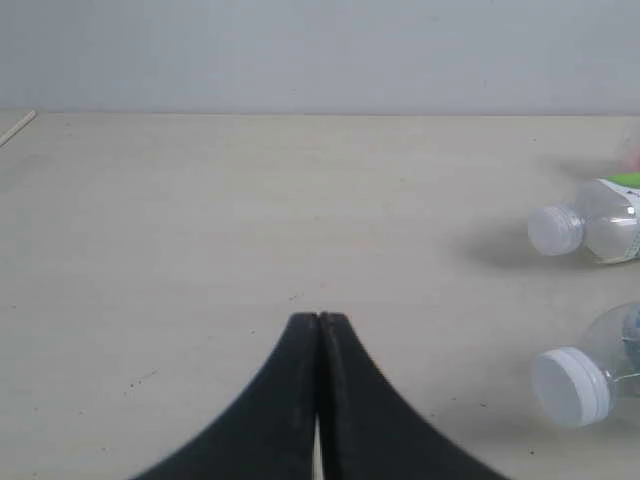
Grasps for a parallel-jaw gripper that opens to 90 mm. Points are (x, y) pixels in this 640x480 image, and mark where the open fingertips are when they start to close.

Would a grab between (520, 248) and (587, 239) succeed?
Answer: Yes

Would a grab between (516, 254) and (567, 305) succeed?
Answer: No

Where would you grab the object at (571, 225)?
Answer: [[521, 218], [583, 270]]

